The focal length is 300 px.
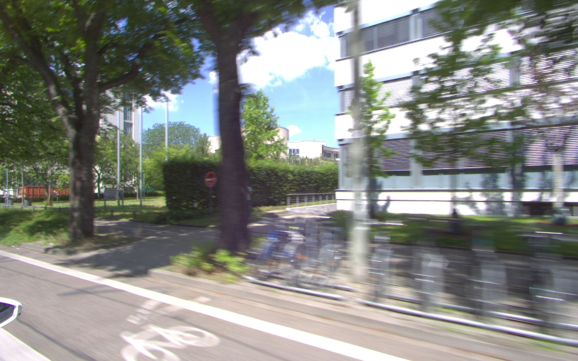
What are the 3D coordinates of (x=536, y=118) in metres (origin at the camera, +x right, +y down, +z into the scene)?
(8.59, -2.06, 10.54)

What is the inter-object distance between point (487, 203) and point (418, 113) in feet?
24.0

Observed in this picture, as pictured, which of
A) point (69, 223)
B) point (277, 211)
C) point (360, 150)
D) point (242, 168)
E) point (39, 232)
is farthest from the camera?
point (277, 211)

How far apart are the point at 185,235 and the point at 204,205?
5.79 meters

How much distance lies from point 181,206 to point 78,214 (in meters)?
5.95

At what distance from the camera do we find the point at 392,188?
16.1 meters

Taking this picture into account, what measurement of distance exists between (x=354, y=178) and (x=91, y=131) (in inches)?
329

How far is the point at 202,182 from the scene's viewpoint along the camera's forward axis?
15.5 meters

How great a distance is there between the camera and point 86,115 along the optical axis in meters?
9.35

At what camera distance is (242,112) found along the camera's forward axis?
231 inches

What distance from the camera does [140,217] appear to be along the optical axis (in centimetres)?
1537

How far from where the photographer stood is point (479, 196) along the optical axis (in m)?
14.0

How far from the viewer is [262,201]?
19843 millimetres

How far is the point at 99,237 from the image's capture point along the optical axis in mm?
9152

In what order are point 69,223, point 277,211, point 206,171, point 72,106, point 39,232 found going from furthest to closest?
point 277,211 → point 206,171 → point 72,106 → point 39,232 → point 69,223

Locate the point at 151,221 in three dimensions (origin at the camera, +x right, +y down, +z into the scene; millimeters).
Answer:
(-6429, 1826, 14057)

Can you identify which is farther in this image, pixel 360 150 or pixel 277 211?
pixel 277 211

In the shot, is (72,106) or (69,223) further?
(72,106)

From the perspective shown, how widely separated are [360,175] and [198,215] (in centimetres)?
1152

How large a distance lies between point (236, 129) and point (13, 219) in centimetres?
1076

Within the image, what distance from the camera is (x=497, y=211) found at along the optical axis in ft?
44.6

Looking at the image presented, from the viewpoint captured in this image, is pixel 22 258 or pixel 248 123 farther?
pixel 248 123

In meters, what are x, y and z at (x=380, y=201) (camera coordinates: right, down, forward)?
(4.96, 1.08, 16.41)
